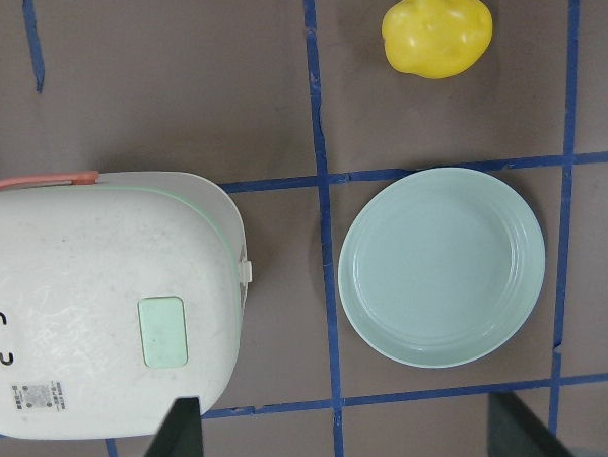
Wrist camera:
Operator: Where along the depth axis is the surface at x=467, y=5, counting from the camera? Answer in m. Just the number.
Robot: 0.377
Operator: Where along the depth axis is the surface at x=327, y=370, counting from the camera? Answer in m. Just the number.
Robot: 0.495
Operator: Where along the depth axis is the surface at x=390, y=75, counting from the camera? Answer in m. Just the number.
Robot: 0.430
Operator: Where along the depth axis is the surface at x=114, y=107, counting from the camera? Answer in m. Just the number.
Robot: 0.430
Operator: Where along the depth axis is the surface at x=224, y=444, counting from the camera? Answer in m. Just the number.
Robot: 0.511
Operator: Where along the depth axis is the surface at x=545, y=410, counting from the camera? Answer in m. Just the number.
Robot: 0.514
